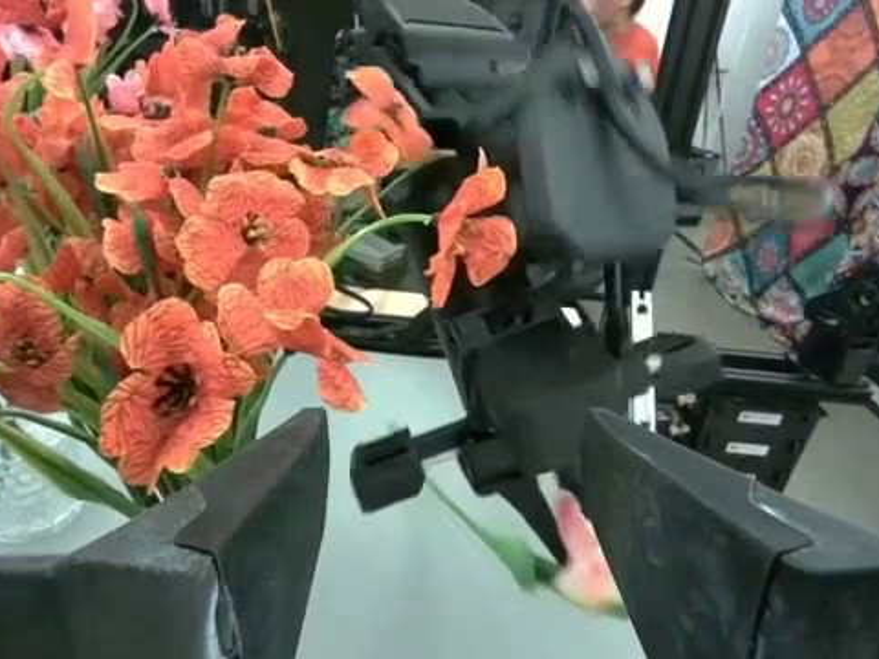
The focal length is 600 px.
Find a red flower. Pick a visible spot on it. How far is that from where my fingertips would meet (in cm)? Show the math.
Where the fingertips would meet: at (454, 438), depth: about 11.0 cm
Red flower: at (167, 410), depth: about 12.3 cm
Ahead = object depth - fingertip depth = 12.3 - 11.0 = 1.3 cm
Right of the fingertips: about -5.8 cm
Down from the fingertips: about -0.3 cm
Total distance = sqrt(ahead^2 + right^2 + down^2) = sqrt(1.3^2 + (-5.8)^2 + (-0.3)^2) = 6.0 cm
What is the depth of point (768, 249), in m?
3.087
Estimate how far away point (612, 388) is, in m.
0.226
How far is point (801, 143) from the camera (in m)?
2.805
